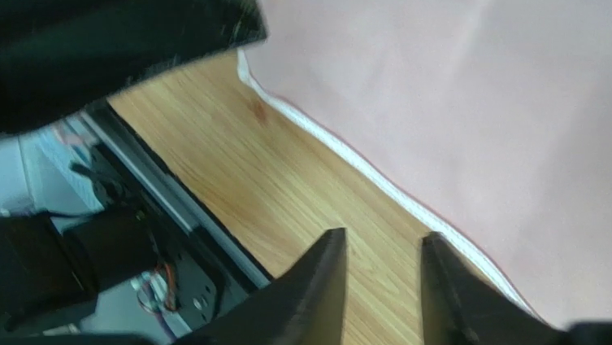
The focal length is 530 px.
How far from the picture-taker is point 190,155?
1.326 feet

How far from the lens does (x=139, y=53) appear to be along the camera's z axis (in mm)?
149

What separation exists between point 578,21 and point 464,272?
112 mm

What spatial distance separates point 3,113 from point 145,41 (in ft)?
0.14

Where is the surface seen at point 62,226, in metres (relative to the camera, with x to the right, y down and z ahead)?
(-0.197, 0.045, 0.461)

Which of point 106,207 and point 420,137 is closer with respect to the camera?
point 420,137

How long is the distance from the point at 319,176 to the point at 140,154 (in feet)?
0.77

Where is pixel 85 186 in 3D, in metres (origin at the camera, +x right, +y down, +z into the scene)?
(-0.224, 0.015, 0.578)

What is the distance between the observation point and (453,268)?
0.11 meters

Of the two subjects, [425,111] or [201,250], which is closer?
[425,111]

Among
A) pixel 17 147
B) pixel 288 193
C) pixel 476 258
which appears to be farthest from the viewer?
pixel 17 147

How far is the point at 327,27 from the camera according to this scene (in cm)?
25.5

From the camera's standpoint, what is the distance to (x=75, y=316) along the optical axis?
0.42 metres

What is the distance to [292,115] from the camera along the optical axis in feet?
0.98

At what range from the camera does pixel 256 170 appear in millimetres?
347

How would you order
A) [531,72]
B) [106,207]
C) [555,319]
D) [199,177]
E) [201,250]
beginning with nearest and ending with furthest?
1. [531,72]
2. [555,319]
3. [199,177]
4. [201,250]
5. [106,207]

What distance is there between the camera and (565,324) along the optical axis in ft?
0.68

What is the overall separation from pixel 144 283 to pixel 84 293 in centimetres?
10.5

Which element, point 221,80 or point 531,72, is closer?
point 531,72

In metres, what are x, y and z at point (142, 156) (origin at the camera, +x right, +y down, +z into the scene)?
(-0.138, -0.014, 0.477)

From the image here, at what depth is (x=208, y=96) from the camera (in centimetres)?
35.8

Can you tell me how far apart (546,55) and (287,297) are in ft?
0.45

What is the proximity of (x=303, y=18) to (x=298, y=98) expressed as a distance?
44mm
